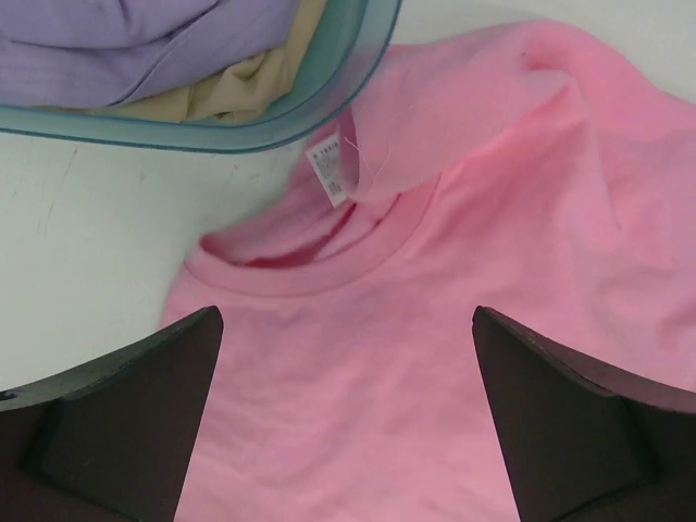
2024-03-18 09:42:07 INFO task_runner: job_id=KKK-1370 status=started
Kindly provide the distance between the point at (547, 454) and the spot at (272, 125). (in inches)
6.4 inches.
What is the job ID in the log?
KKK-1370
Tell me the distance between the camera and the spot at (272, 125). (in inches)
7.6 inches.
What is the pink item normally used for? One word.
Wearing
How much deeper does the point at (336, 321) sit in the image than the point at (547, 454) (inches)?
6.9 inches.
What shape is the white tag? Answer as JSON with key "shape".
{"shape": "rectangular"}
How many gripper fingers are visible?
Two gripper fingers
How far is the point at (426, 338) from the point at (336, 321) (inches)?
2.2 inches.
